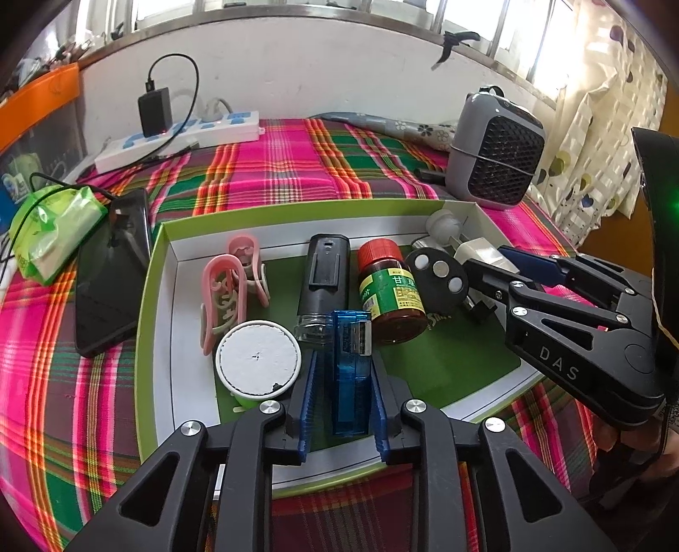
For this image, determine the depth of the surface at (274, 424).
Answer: 74 millimetres
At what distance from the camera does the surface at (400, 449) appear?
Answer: 64 millimetres
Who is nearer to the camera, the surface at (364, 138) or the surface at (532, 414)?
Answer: The surface at (532, 414)
